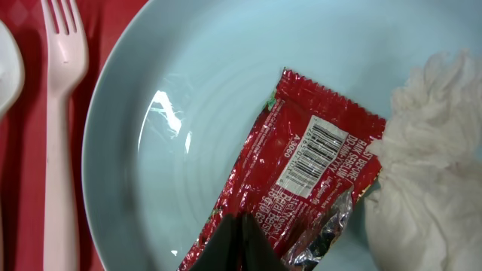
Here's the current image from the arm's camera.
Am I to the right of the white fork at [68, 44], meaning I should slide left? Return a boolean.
true
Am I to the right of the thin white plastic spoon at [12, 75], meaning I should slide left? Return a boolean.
true
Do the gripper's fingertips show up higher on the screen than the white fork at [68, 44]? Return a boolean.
false
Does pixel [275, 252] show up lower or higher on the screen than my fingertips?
lower
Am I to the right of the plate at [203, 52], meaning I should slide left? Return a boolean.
true
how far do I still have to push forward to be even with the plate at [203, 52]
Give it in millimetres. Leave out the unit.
47
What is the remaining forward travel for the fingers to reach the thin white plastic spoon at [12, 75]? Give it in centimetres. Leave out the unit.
5.9
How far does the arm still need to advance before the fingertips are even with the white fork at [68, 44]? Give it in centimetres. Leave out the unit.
6.1
